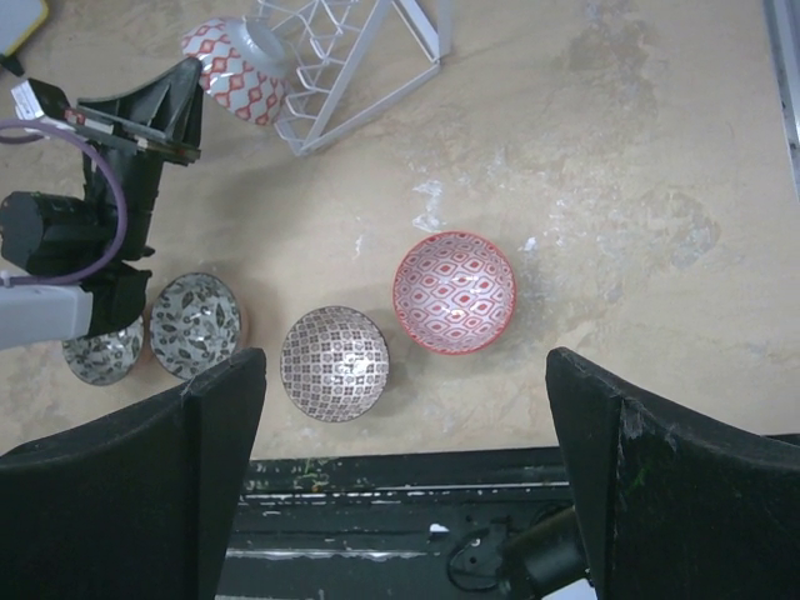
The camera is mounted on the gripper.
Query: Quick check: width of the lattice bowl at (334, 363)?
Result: ~4.4 inches
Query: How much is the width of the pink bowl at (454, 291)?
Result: ~4.6 inches
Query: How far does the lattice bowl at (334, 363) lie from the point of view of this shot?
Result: ~21.0 inches
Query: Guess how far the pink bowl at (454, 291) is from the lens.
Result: ~20.2 inches
